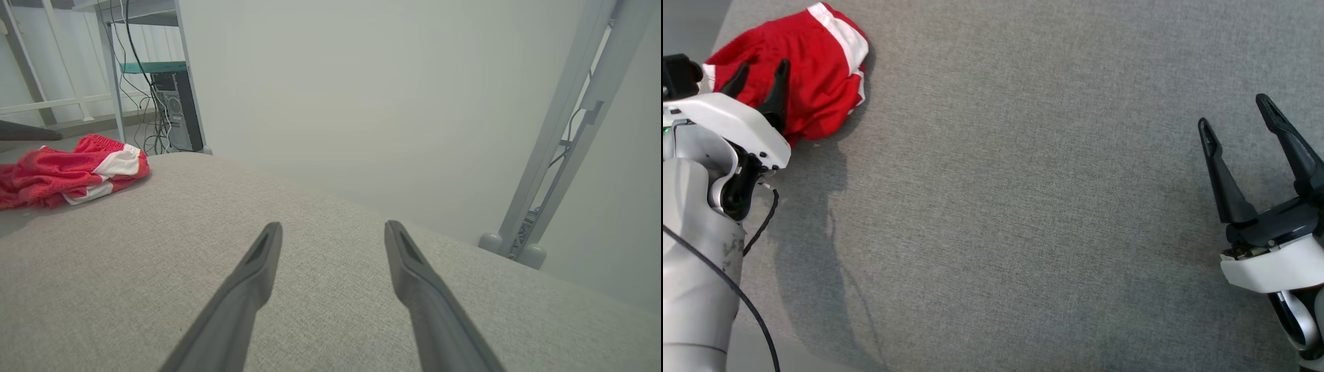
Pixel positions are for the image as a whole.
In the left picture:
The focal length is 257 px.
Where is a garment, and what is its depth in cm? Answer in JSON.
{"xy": [67, 170], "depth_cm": 28.6}
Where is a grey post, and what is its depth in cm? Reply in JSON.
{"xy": [557, 134], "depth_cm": 39.9}
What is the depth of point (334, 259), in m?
0.22
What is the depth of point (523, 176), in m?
0.44
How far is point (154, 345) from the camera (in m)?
0.15
